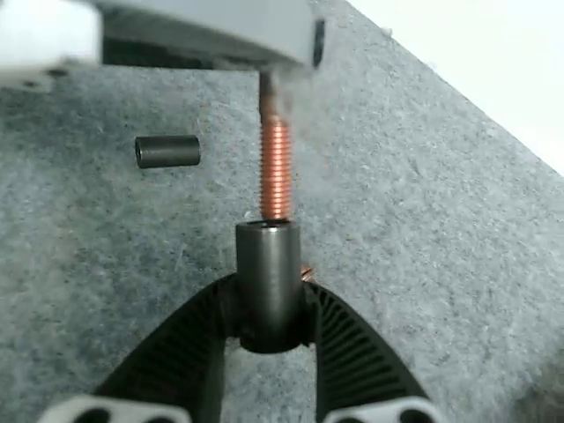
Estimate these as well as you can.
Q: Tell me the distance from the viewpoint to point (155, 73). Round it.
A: Roughly 11in from the viewpoint.
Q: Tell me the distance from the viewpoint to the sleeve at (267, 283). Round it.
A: Roughly 4in from the viewpoint.
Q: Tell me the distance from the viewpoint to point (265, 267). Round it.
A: Roughly 4in from the viewpoint.
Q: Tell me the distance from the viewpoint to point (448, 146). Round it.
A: Roughly 14in from the viewpoint.
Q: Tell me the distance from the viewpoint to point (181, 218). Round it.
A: Roughly 8in from the viewpoint.
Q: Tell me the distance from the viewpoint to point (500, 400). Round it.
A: Roughly 8in from the viewpoint.
